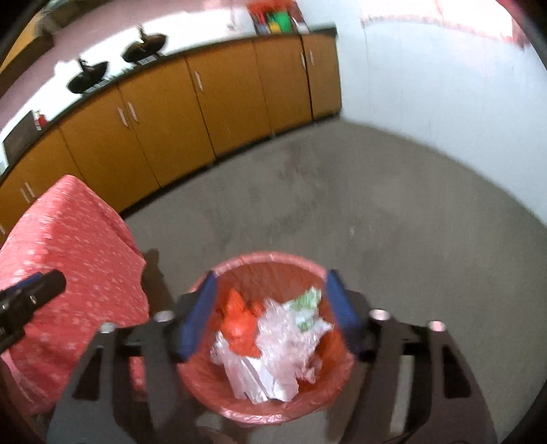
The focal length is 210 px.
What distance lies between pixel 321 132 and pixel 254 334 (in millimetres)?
1448

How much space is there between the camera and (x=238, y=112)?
112.1 cm

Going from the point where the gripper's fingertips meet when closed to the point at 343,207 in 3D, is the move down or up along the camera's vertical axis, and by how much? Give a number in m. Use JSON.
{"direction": "up", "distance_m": 0.099}

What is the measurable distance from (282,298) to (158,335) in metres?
0.348

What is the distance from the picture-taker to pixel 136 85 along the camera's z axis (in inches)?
27.61

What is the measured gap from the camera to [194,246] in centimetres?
79.3

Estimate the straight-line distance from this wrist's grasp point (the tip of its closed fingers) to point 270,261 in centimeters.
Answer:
22.6

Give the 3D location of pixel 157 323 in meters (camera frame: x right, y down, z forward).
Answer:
(-0.049, 0.043, 0.072)

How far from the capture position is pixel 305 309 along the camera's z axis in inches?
12.09

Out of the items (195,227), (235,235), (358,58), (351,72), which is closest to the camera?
(235,235)

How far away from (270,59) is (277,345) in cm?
140.2

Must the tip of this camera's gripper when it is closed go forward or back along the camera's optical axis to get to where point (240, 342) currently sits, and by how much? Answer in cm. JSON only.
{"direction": "forward", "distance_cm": 15.4}

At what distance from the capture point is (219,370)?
0.294m

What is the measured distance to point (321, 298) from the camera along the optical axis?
1.033 ft

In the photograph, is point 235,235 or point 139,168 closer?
point 235,235

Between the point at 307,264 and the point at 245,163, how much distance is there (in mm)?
1031

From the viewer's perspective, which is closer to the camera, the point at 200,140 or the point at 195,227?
the point at 195,227

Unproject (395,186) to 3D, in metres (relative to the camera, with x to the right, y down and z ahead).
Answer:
(0.568, -0.169, 0.844)

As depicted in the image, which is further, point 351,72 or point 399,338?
point 351,72

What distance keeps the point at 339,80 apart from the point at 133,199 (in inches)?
68.55

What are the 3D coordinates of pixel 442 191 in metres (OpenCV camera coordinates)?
(0.826, -0.152, 0.762)

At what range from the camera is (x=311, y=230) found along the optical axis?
74.8 cm

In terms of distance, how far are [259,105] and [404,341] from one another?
1.361 meters

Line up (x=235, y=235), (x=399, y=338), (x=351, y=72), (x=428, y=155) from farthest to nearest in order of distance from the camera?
(x=351, y=72), (x=428, y=155), (x=235, y=235), (x=399, y=338)

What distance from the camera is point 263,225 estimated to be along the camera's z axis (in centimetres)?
80.8

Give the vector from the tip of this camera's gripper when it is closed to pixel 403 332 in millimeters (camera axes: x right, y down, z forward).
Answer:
(52, 8, -65)

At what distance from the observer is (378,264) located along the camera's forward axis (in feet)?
1.933
